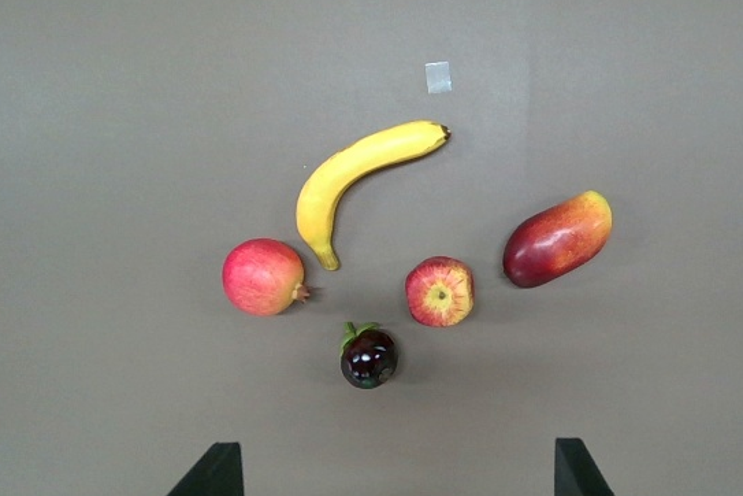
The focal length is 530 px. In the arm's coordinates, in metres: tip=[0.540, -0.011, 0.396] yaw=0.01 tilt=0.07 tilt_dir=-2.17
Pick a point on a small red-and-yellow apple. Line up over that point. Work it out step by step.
Small red-and-yellow apple: at (438, 285)
Spot straight below the gripper: (440, 261)
Gap right in the picture: about -0.001 m
Gap up in the picture: about -0.020 m
Picture right, in the arm's axes = (cos(yaw), sin(yaw)) = (cos(0.01), sin(0.01)) = (1.000, 0.010)
Picture up, in the arm's axes = (-sin(yaw), cos(yaw)) = (-0.010, 1.000)
Move = gap right * picture right + gap up * picture up = -0.001 * (1.000, 0.010) + (-0.020) * (-0.010, 1.000) = (-0.001, -0.020) m
New position = tip + move = (0.540, -0.011) + (-0.001, -0.020) = (0.539, -0.031) m
Distance to move = sqrt((-0.001)^2 + (-0.020)^2) = 0.02002 m
Lined up to begin with (within 0.02 m)? 0.02002 >= 0.02, so no
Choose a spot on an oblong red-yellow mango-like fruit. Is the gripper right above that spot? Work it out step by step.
Oblong red-yellow mango-like fruit: at (565, 234)
Spot straight below the gripper: (440, 261)
Gap right in the picture: about 0.119 m
Gap up in the picture: about 0.026 m
Picture right, in the arm's axes = (cos(yaw), sin(yaw)) = (cos(0.01), sin(0.01)) = (1.000, 0.010)
Picture up, in the arm's axes = (-sin(yaw), cos(yaw)) = (-0.010, 1.000)
Move = gap right * picture right + gap up * picture up = 0.119 * (1.000, 0.010) + 0.026 * (-0.010, 1.000) = (0.119, 0.027) m
New position = tip + move = (0.540, -0.011) + (0.119, 0.027) = (0.659, 0.016) m
Distance to move = sqrt(0.119^2 + 0.027^2) = 0.122 m
Lined up (within 0.02 m)? 0.122 >= 0.02, so no
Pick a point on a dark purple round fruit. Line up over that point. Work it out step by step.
Dark purple round fruit: at (368, 355)
Spot straight below the gripper: (440, 261)
Gap right in the picture: about -0.073 m
Gap up in the picture: about -0.093 m
Picture right, in the arm's axes = (cos(yaw), sin(yaw)) = (cos(0.01), sin(0.01)) = (1.000, 0.010)
Picture up, in the arm's axes = (-sin(yaw), cos(yaw)) = (-0.010, 1.000)
Move = gap right * picture right + gap up * picture up = -0.073 * (1.000, 0.010) + (-0.093) * (-0.010, 1.000) = (-0.072, -0.094) m
New position = tip + move = (0.540, -0.011) + (-0.072, -0.094) = (0.468, -0.105) m
Distance to move = sqrt((-0.072)^2 + (-0.094)^2) = 0.118 m
Lined up to begin with (within 0.02 m)? 0.118 >= 0.02, so no
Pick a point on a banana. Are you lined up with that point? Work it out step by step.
Banana: at (408, 141)
Spot straight below the gripper: (440, 261)
Gap right in the picture: about -0.030 m
Gap up in the picture: about 0.116 m
Picture right, in the arm's axes = (cos(yaw), sin(yaw)) = (cos(0.01), sin(0.01)) = (1.000, 0.010)
Picture up, in the arm's axes = (-sin(yaw), cos(yaw)) = (-0.010, 1.000)
Move = gap right * picture right + gap up * picture up = -0.030 * (1.000, 0.010) + 0.116 * (-0.010, 1.000) = (-0.031, 0.116) m
New position = tip + move = (0.540, -0.011) + (-0.031, 0.116) = (0.509, 0.105) m
Distance to move = sqrt((-0.031)^2 + 0.116^2) = 0.120 m
Lined up (within 0.02 m)? 0.120 >= 0.02, so no
